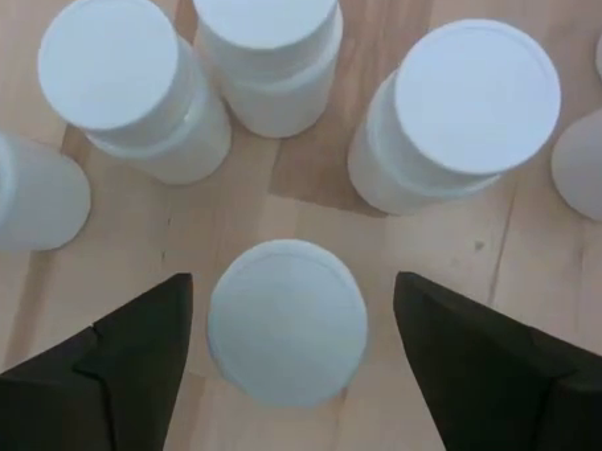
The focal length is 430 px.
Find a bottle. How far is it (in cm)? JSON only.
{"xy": [122, 78], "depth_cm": 10.3}
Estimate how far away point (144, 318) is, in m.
0.08
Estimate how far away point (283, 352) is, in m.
0.09
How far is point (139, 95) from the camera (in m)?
0.10
